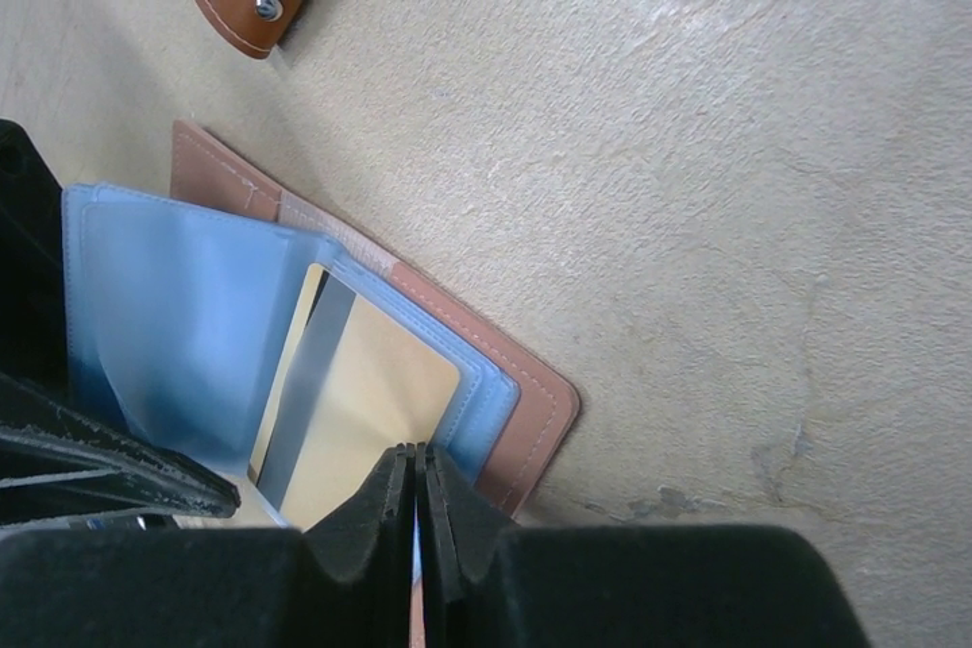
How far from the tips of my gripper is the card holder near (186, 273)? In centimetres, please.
My estimate: 8.1cm.
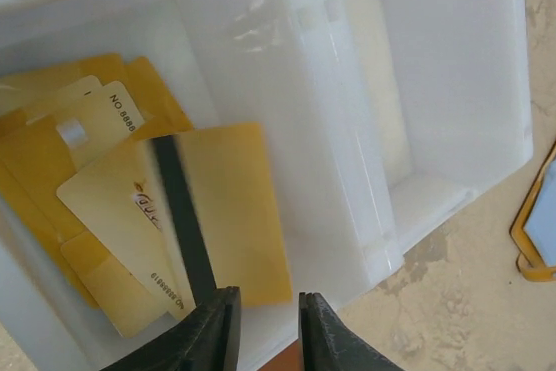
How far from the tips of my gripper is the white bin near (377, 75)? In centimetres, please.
My estimate: 17.1cm.
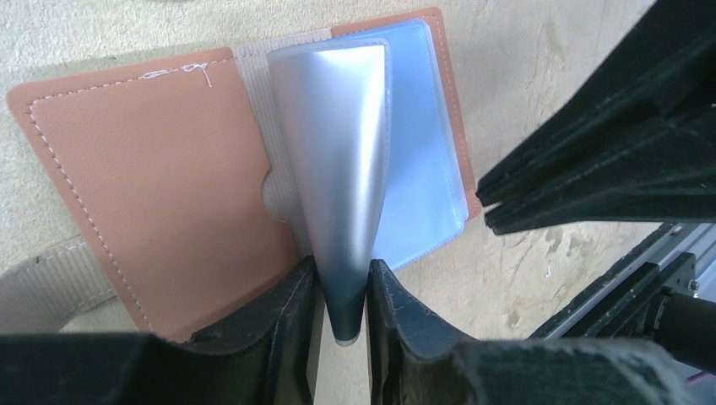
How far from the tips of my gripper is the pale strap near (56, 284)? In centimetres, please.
My estimate: 9.3cm.
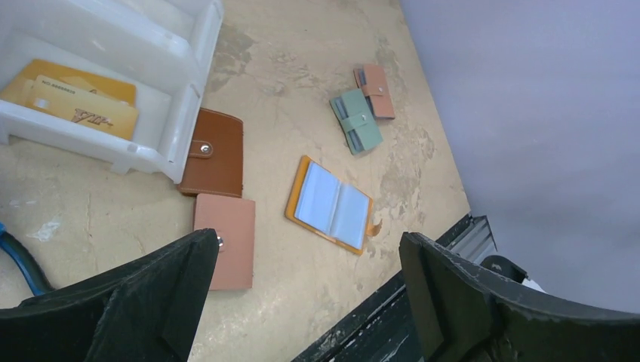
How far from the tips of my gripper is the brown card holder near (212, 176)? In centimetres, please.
My estimate: 26.4cm.
